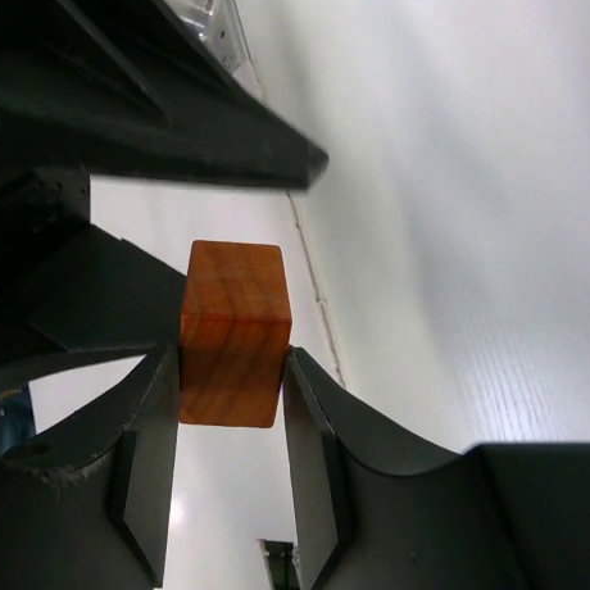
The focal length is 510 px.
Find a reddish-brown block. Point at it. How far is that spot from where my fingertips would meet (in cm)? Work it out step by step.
Where the fingertips would meet: at (228, 361), depth: about 14.9 cm
Reddish-brown block: at (235, 332), depth: about 13.6 cm
Ahead = object depth - fingertip depth = 13.6 - 14.9 = -1.3 cm
Right of the fingertips: about 0.2 cm
Down from the fingertips: about -1.0 cm
Total distance = sqrt(ahead^2 + right^2 + down^2) = sqrt((-1.3)^2 + 0.2^2 + (-1.0)^2) = 1.7 cm
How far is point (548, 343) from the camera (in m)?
0.284
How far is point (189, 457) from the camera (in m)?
0.519
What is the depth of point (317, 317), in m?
0.397
